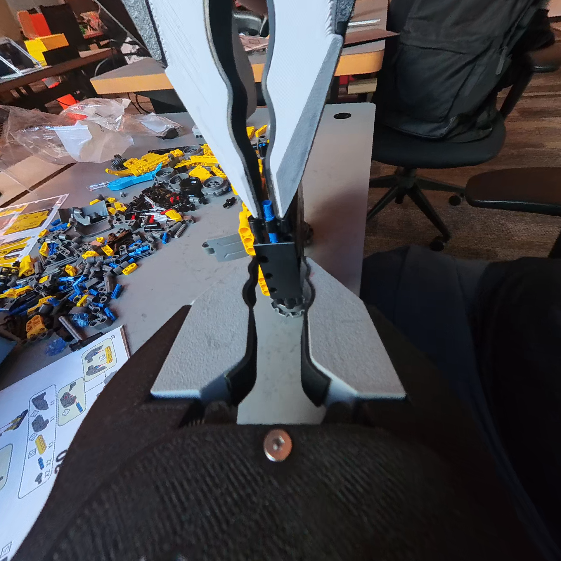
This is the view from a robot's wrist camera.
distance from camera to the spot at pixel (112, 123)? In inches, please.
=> 19.8 inches.
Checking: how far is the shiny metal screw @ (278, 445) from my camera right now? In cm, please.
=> 5.3 centimeters.
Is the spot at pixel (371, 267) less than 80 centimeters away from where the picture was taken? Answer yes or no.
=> Yes.
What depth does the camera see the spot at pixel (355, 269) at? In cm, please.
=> 22.7 centimeters.
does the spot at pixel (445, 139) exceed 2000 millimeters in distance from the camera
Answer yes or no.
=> No.
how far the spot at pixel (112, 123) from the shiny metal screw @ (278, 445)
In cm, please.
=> 68.4 centimeters.
